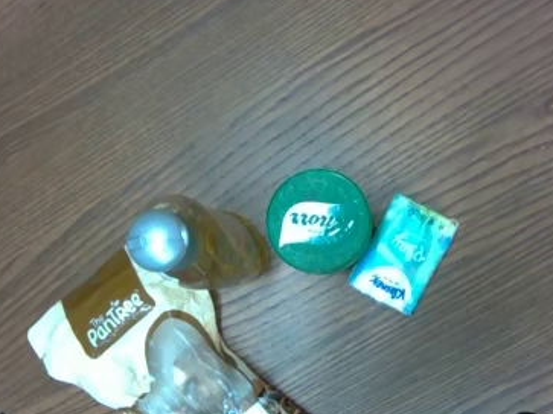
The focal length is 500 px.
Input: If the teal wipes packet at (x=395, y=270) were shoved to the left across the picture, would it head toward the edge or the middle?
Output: The middle
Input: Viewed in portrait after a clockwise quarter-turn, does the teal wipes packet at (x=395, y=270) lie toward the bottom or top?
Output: Bottom
